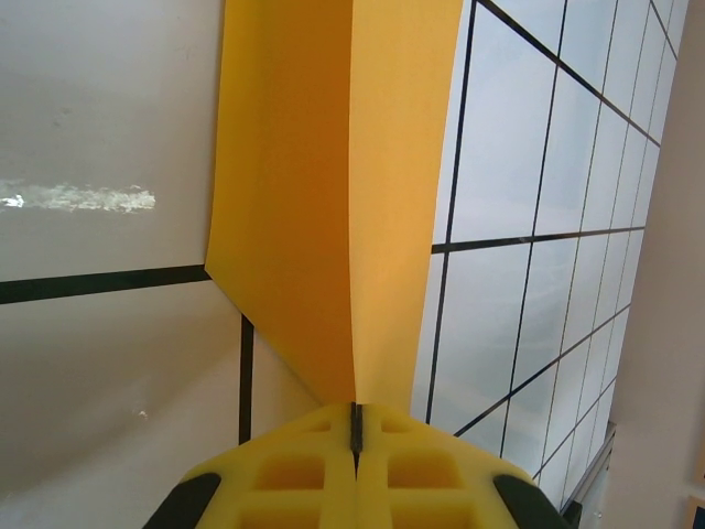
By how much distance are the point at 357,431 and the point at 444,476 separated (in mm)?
16

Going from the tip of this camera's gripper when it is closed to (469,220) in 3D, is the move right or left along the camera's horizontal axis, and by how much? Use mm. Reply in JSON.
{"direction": "right", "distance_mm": 52}

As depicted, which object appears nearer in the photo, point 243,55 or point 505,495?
point 505,495

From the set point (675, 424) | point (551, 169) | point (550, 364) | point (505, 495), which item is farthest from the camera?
point (675, 424)

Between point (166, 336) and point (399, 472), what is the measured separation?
0.060m

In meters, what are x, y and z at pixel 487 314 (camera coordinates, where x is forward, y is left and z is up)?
(0.229, -0.072, -0.025)

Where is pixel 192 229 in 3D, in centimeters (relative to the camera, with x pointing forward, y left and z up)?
(9.9, 3.6, 0.8)

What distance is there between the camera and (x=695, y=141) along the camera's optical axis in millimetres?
570

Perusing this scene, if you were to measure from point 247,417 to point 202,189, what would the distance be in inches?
2.49

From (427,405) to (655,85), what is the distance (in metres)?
0.454

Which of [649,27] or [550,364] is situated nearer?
[550,364]

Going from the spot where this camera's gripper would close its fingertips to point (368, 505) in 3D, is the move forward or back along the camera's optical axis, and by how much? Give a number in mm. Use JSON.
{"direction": "back", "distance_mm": 38}

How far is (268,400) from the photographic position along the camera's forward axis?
0.125 m

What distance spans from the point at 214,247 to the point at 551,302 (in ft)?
0.887

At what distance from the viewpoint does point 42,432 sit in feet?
0.272

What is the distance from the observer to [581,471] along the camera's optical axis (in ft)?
1.675

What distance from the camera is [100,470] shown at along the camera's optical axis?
0.303ft

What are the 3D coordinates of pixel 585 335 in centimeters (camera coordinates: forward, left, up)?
(40.4, -22.0, -6.4)

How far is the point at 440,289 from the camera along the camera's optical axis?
18.7 cm

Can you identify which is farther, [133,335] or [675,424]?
[675,424]

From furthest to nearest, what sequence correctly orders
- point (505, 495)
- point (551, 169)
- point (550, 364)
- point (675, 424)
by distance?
1. point (675, 424)
2. point (550, 364)
3. point (551, 169)
4. point (505, 495)

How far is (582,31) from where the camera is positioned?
0.262 meters

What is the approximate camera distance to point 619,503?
67.2cm

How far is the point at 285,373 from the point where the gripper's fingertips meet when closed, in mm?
40

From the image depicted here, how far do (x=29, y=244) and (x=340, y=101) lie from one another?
63 millimetres

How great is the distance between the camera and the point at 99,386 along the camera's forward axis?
89 mm

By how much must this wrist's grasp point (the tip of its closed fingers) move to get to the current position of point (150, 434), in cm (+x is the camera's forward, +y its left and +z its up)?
(0.6, 4.8, -0.4)
